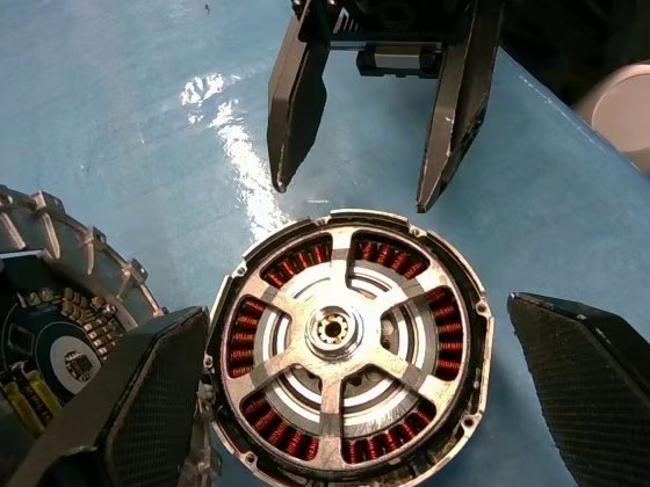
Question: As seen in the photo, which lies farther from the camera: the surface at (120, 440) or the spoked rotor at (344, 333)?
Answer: the spoked rotor at (344, 333)

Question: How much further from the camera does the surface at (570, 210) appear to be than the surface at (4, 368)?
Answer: about 11.2 cm

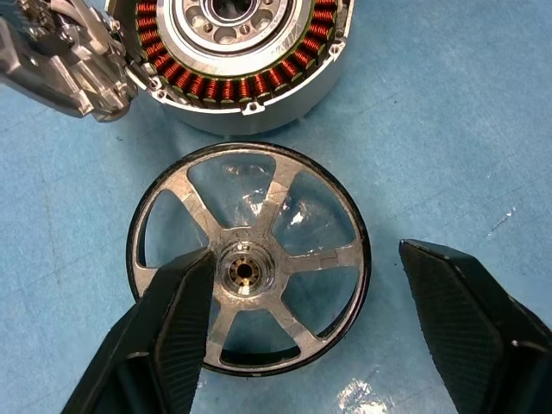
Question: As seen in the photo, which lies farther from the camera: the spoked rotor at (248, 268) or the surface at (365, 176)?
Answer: the surface at (365, 176)

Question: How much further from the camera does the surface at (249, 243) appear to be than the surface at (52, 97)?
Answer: about 4.0 cm

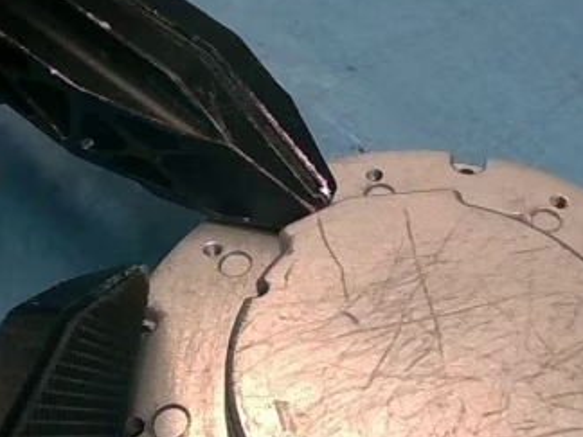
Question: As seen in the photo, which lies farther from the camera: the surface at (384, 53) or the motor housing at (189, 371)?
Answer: the surface at (384, 53)

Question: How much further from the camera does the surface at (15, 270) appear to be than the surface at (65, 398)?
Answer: about 9.4 cm

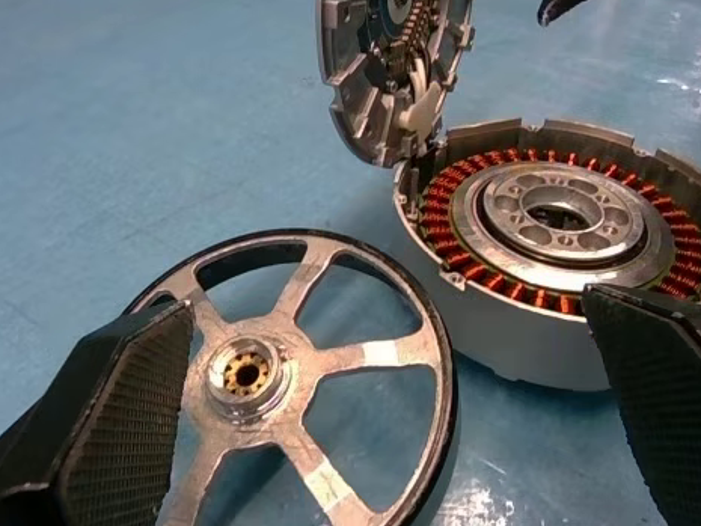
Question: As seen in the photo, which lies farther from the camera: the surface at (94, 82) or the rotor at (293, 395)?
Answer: the surface at (94, 82)

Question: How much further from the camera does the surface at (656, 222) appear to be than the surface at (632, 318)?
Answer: about 7.7 cm

